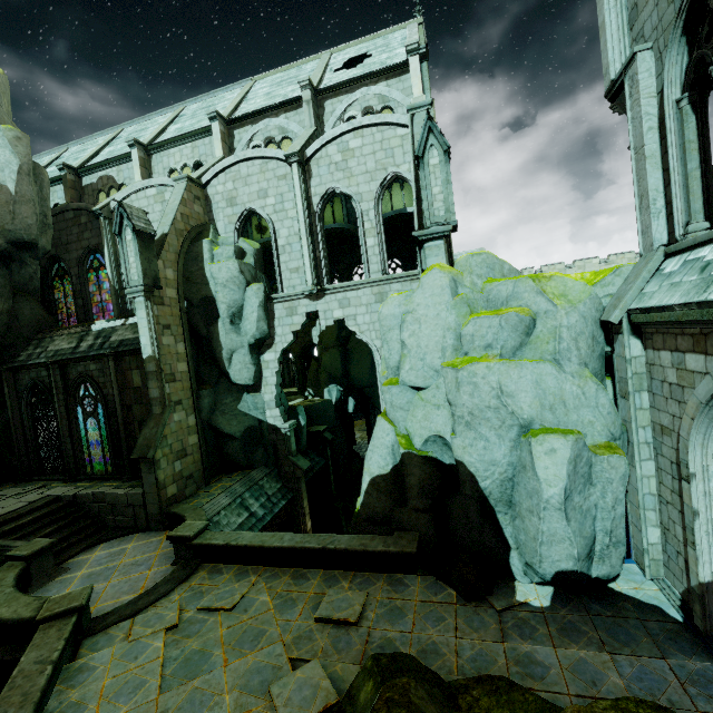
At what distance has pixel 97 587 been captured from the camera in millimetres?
10867

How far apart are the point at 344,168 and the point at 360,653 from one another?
17.6 meters

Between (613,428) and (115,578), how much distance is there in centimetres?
1479

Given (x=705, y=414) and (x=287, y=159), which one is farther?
(x=287, y=159)

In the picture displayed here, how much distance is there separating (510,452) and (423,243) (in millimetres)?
6627

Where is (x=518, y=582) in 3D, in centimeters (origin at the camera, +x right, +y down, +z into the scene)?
(403, 561, 887)

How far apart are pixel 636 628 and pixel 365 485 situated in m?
6.94

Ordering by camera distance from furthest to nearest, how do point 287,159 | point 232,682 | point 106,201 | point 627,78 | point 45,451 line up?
point 106,201, point 45,451, point 287,159, point 627,78, point 232,682

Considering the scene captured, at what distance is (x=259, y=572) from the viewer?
10.6 metres

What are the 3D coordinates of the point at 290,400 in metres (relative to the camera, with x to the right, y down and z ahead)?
(-6.07, 4.03, 32.62)

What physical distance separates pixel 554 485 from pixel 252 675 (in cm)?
716

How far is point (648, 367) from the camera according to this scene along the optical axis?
782cm

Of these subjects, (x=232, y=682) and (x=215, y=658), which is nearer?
(x=232, y=682)

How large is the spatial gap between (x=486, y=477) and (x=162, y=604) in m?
9.30

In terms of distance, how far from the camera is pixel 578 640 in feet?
23.3

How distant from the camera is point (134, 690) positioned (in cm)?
712

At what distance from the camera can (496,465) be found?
8586 millimetres

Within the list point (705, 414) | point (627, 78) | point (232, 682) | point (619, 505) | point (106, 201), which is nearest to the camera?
point (705, 414)

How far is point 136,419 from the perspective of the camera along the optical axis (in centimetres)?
1585

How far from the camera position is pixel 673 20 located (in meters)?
6.94

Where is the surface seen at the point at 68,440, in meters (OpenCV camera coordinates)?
(-13.51, 3.94, 16.72)

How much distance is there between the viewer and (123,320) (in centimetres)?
1708

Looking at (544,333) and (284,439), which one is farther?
(284,439)
